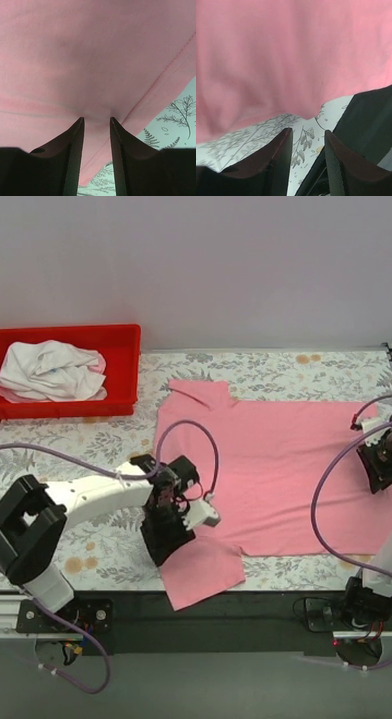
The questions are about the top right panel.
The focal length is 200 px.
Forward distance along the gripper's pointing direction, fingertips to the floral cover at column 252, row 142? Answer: 8 millimetres
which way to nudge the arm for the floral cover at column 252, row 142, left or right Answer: left
